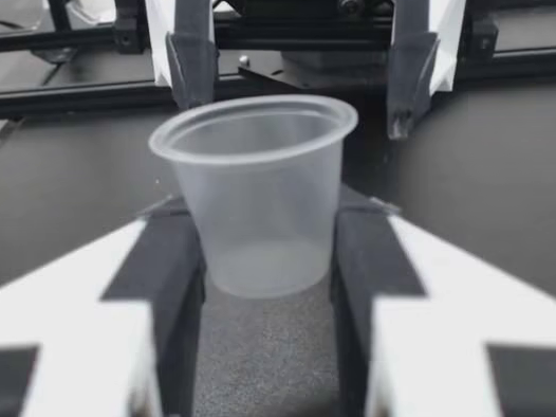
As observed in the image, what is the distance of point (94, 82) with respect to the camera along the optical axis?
672 millimetres

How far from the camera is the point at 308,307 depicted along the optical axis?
14.67 inches

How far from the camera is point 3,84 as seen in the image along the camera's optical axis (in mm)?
713

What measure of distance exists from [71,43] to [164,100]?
21.2cm

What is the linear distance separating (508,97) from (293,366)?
0.336 m

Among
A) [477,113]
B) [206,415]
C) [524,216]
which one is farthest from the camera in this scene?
[477,113]

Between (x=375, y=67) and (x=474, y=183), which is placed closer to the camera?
(x=474, y=183)

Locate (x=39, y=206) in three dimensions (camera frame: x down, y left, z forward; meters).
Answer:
(-0.001, 0.175, 0.491)

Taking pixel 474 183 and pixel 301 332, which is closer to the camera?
pixel 301 332

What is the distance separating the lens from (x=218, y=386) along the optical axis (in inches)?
13.04

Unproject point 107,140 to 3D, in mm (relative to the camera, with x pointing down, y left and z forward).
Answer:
(-58, 146, 573)

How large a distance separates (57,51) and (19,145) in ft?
0.741

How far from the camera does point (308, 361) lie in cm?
34.0

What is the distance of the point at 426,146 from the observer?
0.509m

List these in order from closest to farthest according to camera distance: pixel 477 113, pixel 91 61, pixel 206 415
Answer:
1. pixel 206 415
2. pixel 477 113
3. pixel 91 61

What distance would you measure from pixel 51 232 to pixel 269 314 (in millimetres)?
181

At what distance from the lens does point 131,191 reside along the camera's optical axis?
1.632 ft

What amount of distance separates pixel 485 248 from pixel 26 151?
384 mm

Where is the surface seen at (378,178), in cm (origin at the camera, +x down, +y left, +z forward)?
(-2.1, -7.1, 47.9)

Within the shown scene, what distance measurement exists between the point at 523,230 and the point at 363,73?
0.219m

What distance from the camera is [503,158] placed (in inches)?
19.08

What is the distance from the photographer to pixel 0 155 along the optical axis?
22.49 inches

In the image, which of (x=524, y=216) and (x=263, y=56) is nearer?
(x=524, y=216)
